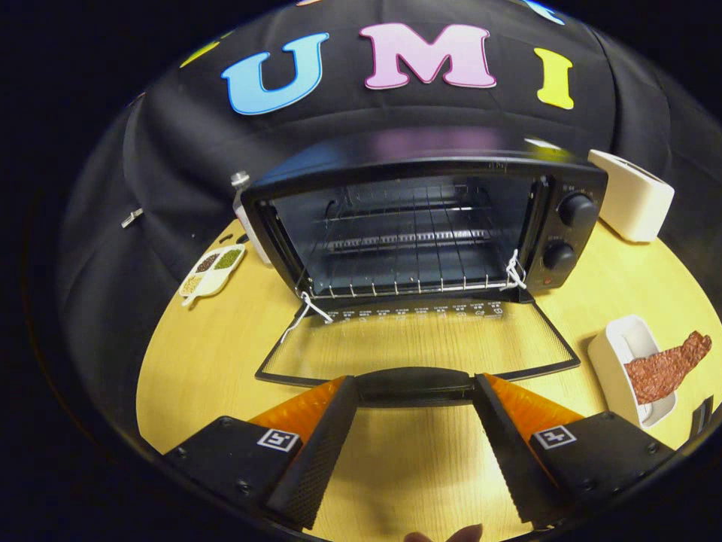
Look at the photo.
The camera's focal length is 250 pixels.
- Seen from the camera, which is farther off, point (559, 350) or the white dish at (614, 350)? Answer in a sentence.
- Comparing the white dish at (614, 350) and point (559, 350), the more distant object is point (559, 350).
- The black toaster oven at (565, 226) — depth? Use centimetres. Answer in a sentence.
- Along the camera's viewing axis, the black toaster oven at (565, 226) is 16.3 cm out.
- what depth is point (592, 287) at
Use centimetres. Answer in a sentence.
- The z-distance from the camera to point (592, 287) is 22.7 cm.
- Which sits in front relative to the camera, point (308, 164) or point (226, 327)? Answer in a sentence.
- Of the two, point (308, 164) and point (226, 327), the one nearest the camera is point (308, 164).
